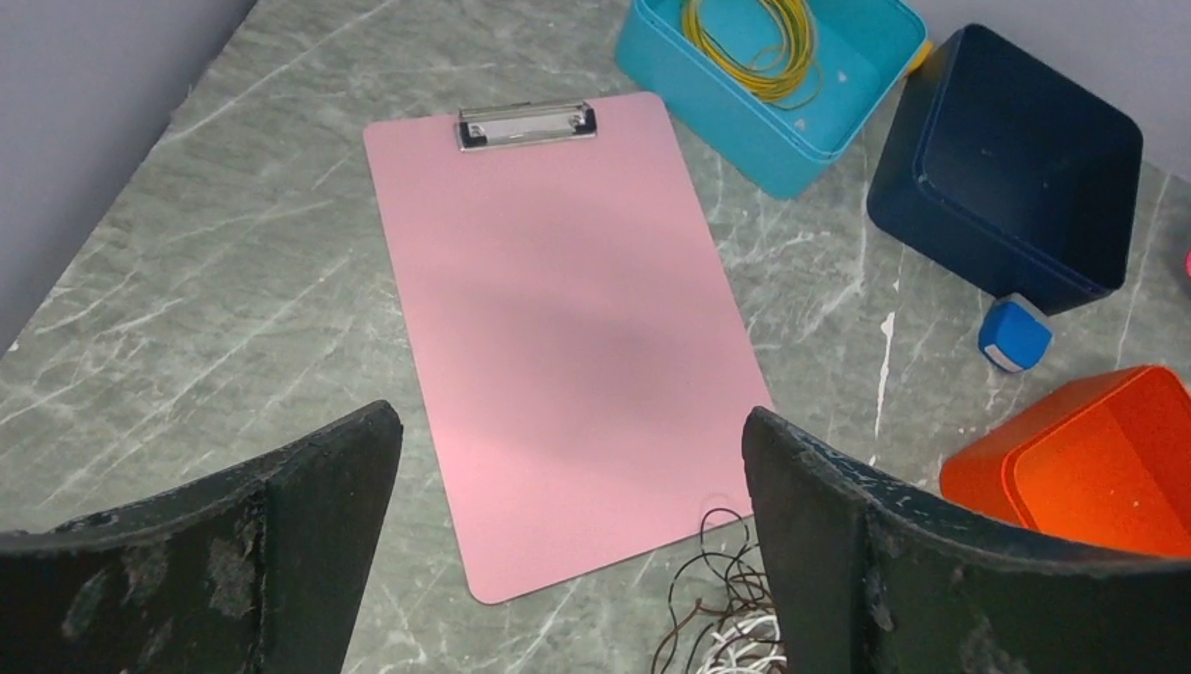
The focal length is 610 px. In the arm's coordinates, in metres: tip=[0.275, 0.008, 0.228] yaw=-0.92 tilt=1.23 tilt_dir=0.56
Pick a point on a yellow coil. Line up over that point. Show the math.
Yellow coil: pixel (771, 77)
Where the gripper would land: (488, 490)
Offset right in the image ≈ 0.199 m
Offset up in the image ≈ 0.324 m
Image right, in the arm's axes = (cos(yaw), sin(yaw)) = (cos(-0.92), sin(-0.92)) = (0.606, -0.796)
Image up, in the arm's axes = (-sin(yaw), cos(yaw)) = (0.796, 0.606)
Move = offset right * image right + offset up * image up = 0.199 * (0.606, -0.796) + 0.324 * (0.796, 0.606) = (0.378, 0.038) m
Goal = tip + move = (0.275, 0.008) + (0.378, 0.038) = (0.653, 0.046) m
Distance to move = sqrt(0.378^2 + 0.038^2) = 0.380 m
Already lined up (within 0.02 m)? 0.380 >= 0.02, so no
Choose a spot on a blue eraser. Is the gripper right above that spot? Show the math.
Blue eraser: pixel (1014, 330)
Where the gripper would land: (488, 490)
Offset right in the image ≈ 0.383 m
Offset up in the image ≈ 0.127 m
Image right, in the arm's axes = (cos(yaw), sin(yaw)) = (cos(-0.92), sin(-0.92)) = (0.606, -0.796)
Image up, in the arm's axes = (-sin(yaw), cos(yaw)) = (0.796, 0.606)
Move = offset right * image right + offset up * image up = 0.383 * (0.606, -0.796) + 0.127 * (0.796, 0.606) = (0.333, -0.228) m
Goal = tip + move = (0.275, 0.008) + (0.333, -0.228) = (0.608, -0.220) m
Distance to move = sqrt(0.333^2 + (-0.228)^2) = 0.404 m
Lined up (within 0.02 m)? 0.404 >= 0.02, so no
